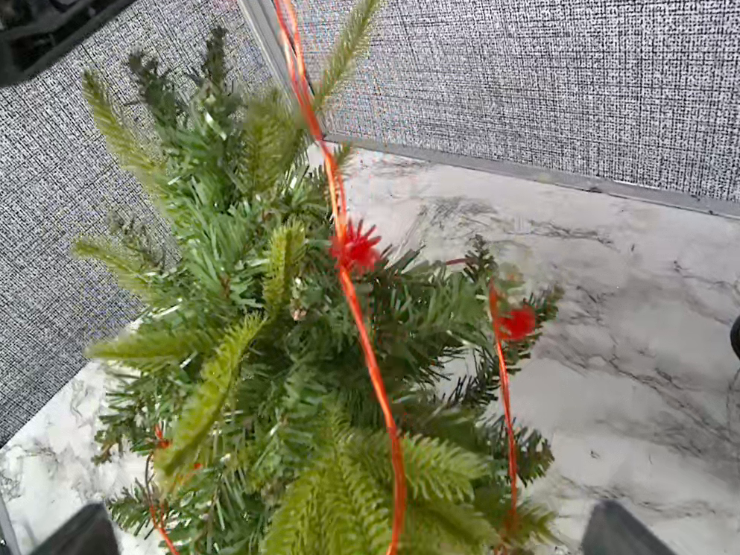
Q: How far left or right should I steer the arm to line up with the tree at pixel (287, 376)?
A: Left by 28 mm
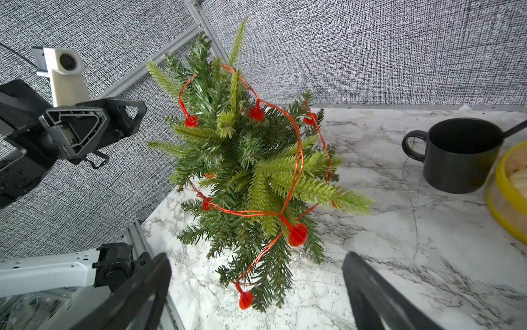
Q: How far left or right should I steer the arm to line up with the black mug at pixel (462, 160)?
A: Right by 313 mm
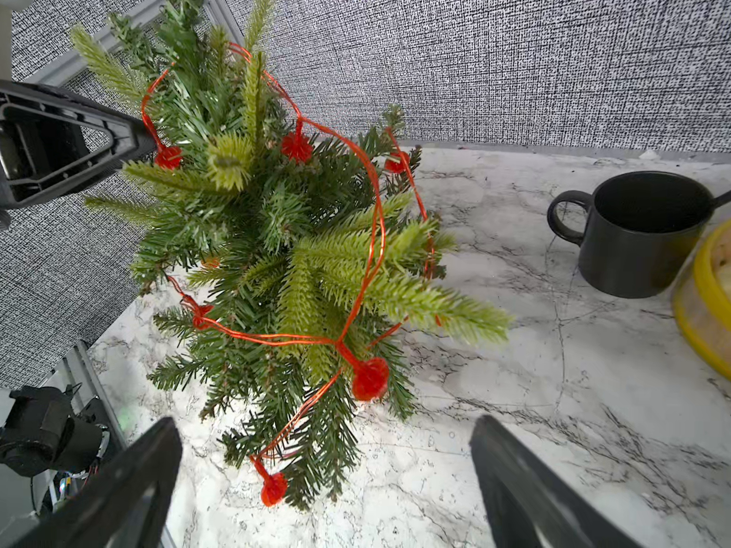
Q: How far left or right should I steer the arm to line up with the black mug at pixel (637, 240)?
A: Right by 280 mm
